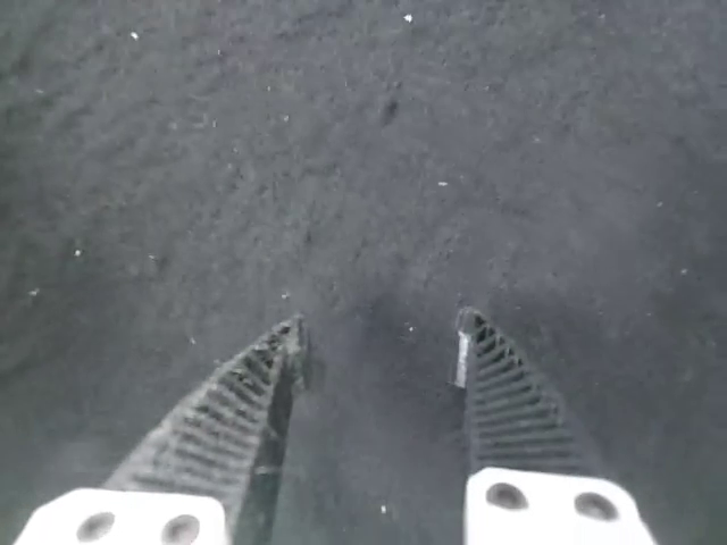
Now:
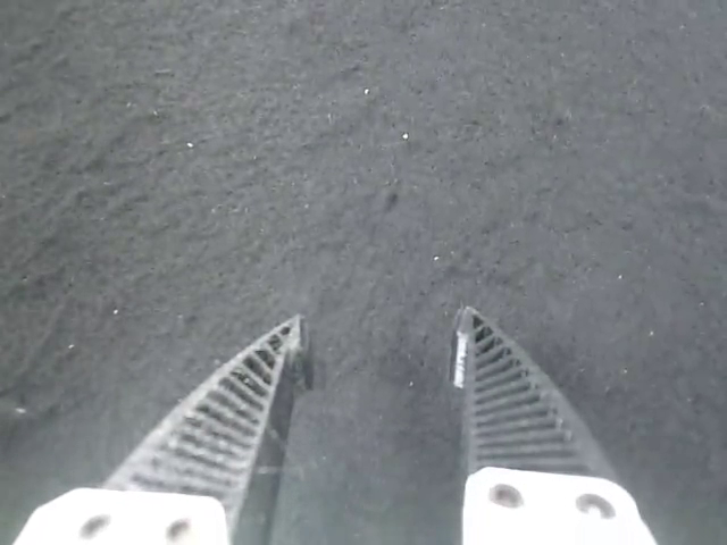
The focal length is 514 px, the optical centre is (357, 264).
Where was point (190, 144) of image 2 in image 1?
[134, 35]
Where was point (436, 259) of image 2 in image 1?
[443, 185]
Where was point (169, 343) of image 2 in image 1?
[141, 287]
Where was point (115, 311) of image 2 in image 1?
[77, 253]
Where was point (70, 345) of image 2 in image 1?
[32, 292]
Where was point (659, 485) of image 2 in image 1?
[664, 428]
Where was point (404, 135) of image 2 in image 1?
[407, 17]
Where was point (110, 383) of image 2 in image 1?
[83, 330]
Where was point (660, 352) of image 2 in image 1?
[688, 291]
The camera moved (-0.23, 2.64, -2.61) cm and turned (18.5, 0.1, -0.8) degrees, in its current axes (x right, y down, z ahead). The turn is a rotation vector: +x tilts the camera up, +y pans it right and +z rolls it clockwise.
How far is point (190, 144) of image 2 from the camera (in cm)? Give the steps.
Match in image 1: (134, 35)
Lens distortion: small
With the camera's turn undone = (134, 35) rotated by (-18.5, -0.1, 0.8) degrees = (153, 212)
Disparity in y = 212 - 144 = 68 px
Pixels from centre = 212 - 264 = -52 px
Depth = (focal length * move down - pixels from centre * move ahead) / disparity = (514 * 2.64 - (-52) * (-2.61)) / 68 = (1356.96 - 135.72) / 68 = 1221.24 / 68 = 18.0 cm
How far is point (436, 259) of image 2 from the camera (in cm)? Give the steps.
Match in image 1: (443, 185)
Lens distortion: small
With the camera's turn undone = (443, 185) rotated by (-18.5, -0.1, 0.8) degrees = (442, 354)
Disparity in y = 354 - 259 = 95 px
Pixels from centre = 354 - 264 = 90 px
Depth = (focal length * move down - pixels from centre * move ahead) / disparity = (514 * 2.64 - 90 * (-2.61)) / 95 = (1356.96 - (-234.9)) / 95 = 1591.86 / 95 = 16.8 cm
